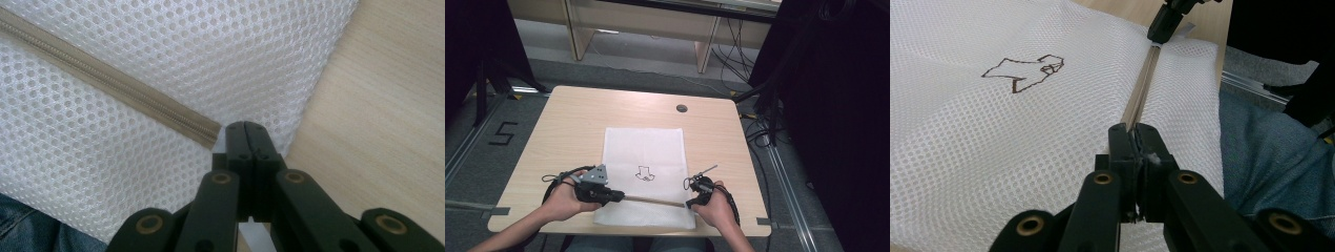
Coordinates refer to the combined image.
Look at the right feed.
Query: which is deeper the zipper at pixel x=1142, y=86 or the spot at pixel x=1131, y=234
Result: The zipper at pixel x=1142, y=86.
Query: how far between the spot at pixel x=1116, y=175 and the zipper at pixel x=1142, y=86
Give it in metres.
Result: 0.172m.
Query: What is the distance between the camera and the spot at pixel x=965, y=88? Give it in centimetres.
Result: 20.6cm.
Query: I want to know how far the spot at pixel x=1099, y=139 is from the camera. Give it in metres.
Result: 0.194m.
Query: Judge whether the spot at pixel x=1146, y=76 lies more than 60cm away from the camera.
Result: Nope.
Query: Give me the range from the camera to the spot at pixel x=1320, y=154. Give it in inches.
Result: 11.3in.
